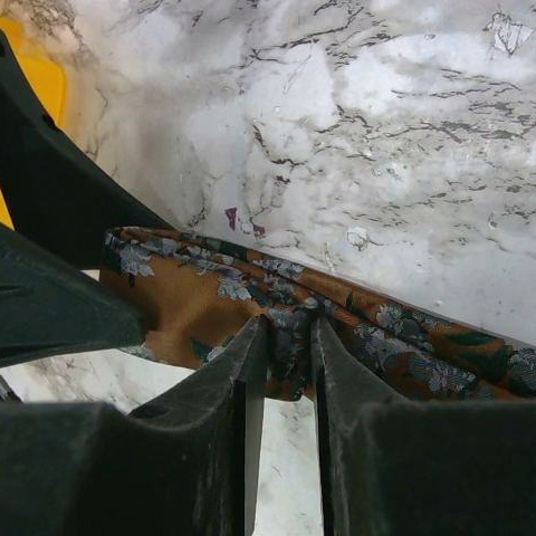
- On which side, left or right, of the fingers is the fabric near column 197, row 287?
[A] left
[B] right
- [A]
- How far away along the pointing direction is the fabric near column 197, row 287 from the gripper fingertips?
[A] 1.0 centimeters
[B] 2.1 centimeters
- [A]
